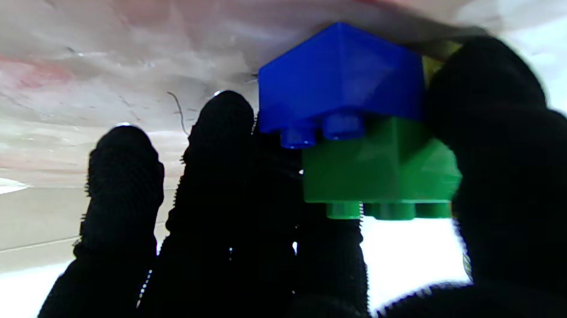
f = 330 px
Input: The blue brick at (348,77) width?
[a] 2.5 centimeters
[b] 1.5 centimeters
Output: a
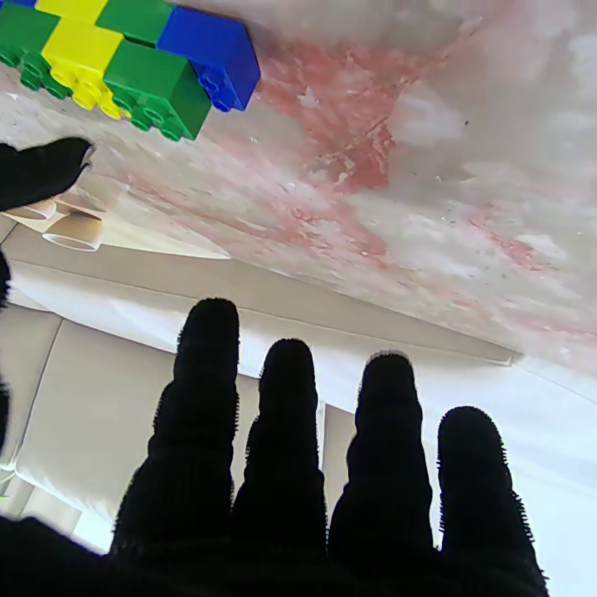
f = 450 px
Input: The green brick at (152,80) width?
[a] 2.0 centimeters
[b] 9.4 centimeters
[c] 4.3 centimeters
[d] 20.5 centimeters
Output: c
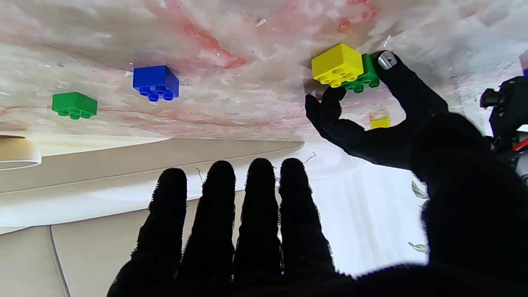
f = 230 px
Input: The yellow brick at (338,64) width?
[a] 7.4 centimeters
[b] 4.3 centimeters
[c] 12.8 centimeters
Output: b
